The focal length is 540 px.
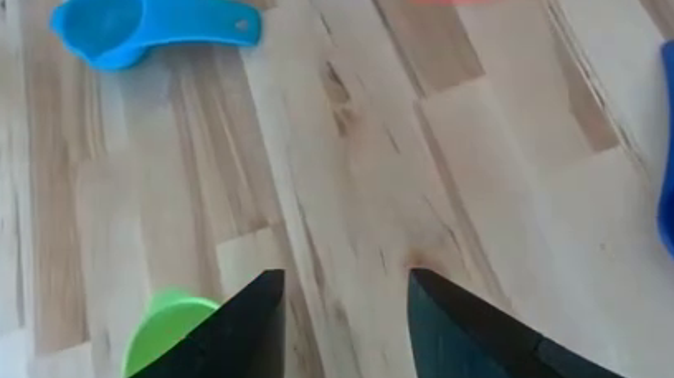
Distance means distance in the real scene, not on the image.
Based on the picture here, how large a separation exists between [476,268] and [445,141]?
0.235 feet

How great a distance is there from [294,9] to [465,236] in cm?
18.4

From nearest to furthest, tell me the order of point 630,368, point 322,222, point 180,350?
point 180,350 → point 630,368 → point 322,222

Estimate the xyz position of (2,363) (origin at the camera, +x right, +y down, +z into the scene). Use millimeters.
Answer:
(-206, 108, 312)

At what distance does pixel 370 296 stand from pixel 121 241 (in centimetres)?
15.8

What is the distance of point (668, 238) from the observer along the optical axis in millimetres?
238

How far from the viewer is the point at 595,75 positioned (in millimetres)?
291

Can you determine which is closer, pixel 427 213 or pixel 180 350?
pixel 180 350

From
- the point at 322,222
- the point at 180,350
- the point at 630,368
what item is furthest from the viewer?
the point at 322,222

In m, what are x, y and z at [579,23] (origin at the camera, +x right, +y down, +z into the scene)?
(0.132, -0.090, 0.303)

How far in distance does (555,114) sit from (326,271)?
14.7cm

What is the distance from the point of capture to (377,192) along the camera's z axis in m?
0.297

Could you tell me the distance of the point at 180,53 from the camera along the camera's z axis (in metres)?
0.360

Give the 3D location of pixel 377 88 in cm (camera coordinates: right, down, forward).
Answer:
(2.3, -5.9, 31.8)

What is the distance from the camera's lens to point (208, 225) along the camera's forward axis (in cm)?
31.3

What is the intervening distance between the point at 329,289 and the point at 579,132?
6.00 inches

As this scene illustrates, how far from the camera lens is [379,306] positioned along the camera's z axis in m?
0.276

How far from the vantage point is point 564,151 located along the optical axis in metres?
0.281

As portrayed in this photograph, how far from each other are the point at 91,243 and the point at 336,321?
0.541 feet

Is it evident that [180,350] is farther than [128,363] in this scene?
No

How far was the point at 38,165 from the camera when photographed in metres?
0.356

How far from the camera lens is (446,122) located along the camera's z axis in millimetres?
301

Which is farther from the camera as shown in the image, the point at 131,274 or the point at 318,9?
the point at 318,9
